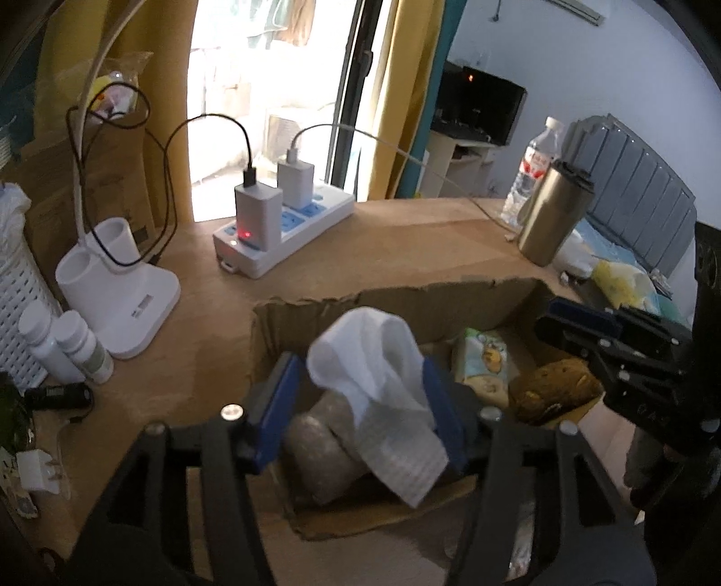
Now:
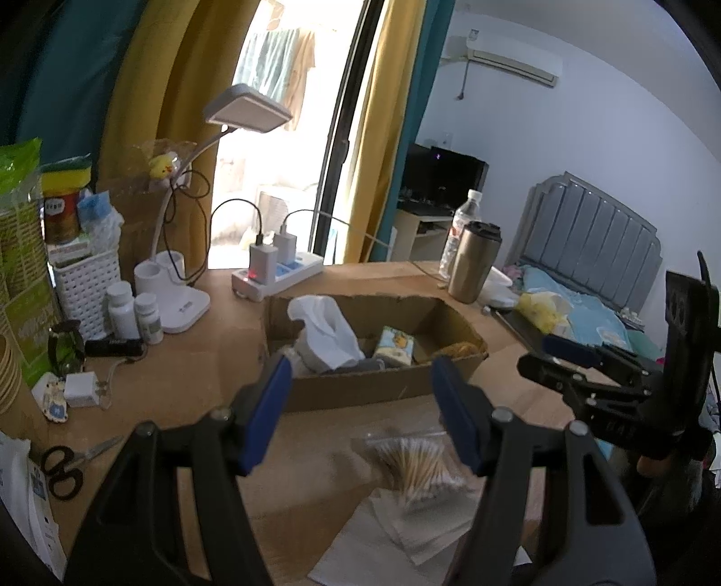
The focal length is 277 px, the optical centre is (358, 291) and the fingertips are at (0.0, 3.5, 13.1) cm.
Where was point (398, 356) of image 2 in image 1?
[493, 391]
